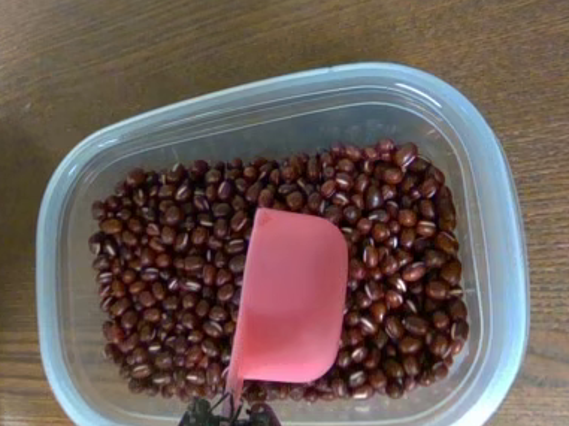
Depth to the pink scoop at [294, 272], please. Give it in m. It's 0.111m away.
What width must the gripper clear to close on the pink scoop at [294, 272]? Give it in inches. It's about 0.9in across.
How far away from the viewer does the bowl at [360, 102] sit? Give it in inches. Its depth is about 5.9in.
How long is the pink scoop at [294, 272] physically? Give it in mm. Around 39mm long.
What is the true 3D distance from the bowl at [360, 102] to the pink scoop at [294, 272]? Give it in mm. Close to 69mm.
